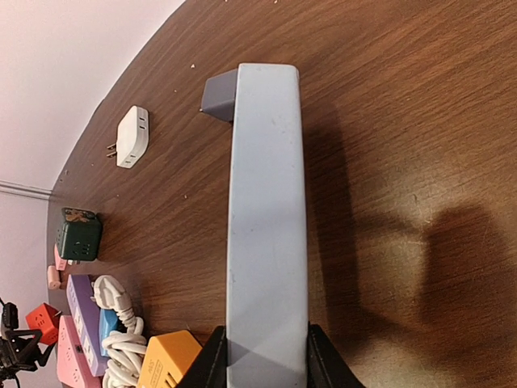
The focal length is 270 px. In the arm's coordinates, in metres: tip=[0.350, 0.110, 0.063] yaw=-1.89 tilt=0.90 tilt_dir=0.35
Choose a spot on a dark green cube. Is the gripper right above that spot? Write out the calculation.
Dark green cube: pixel (79, 232)
Spot straight below the gripper: (266, 339)
Error right in the image ~ -0.316 m
Error up in the image ~ 0.058 m
Image right, in the arm's axes = (cos(yaw), sin(yaw)) = (cos(-1.89), sin(-1.89)) = (-0.314, -0.949)
Image up, in the arm's axes = (-sin(yaw), cos(yaw)) = (0.949, -0.314)
Move = error right * image right + error up * image up = -0.316 * (-0.314, -0.949) + 0.058 * (0.949, -0.314) = (0.154, 0.282) m
Goal = tip + move = (0.350, 0.110) + (0.154, 0.282) = (0.504, 0.392) m
Length of the move = sqrt(0.154**2 + 0.282**2) = 0.321 m
Lined up (within 0.02 m)? 0.321 >= 0.02, so no
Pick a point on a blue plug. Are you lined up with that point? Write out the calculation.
Blue plug: pixel (108, 322)
Spot straight below the gripper: (266, 339)
Error right in the image ~ -0.226 m
Error up in the image ~ -0.042 m, after correcting for the viewing angle (in raw pixels, the point is above the landing spot)
Image right, in the arm's axes = (cos(yaw), sin(yaw)) = (cos(-1.89), sin(-1.89)) = (-0.314, -0.949)
Image up, in the arm's axes = (-sin(yaw), cos(yaw)) = (0.949, -0.314)
Move = error right * image right + error up * image up = -0.226 * (-0.314, -0.949) + (-0.042) * (0.949, -0.314) = (0.031, 0.228) m
Goal = tip + move = (0.350, 0.110) + (0.031, 0.228) = (0.381, 0.338) m
Length of the move = sqrt(0.031**2 + 0.228**2) = 0.230 m
Lined up (within 0.02 m)? 0.230 >= 0.02, so no
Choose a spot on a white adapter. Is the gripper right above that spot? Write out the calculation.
White adapter: pixel (130, 147)
Spot straight below the gripper: (266, 339)
Error right in the image ~ -0.206 m
Error up in the image ~ 0.148 m
Image right, in the arm's axes = (cos(yaw), sin(yaw)) = (cos(-1.89), sin(-1.89)) = (-0.314, -0.949)
Image up, in the arm's axes = (-sin(yaw), cos(yaw)) = (0.949, -0.314)
Move = error right * image right + error up * image up = -0.206 * (-0.314, -0.949) + 0.148 * (0.949, -0.314) = (0.205, 0.149) m
Goal = tip + move = (0.350, 0.110) + (0.205, 0.149) = (0.555, 0.259) m
Length of the move = sqrt(0.205**2 + 0.149**2) = 0.253 m
Lined up (within 0.02 m)? 0.253 >= 0.02, so no
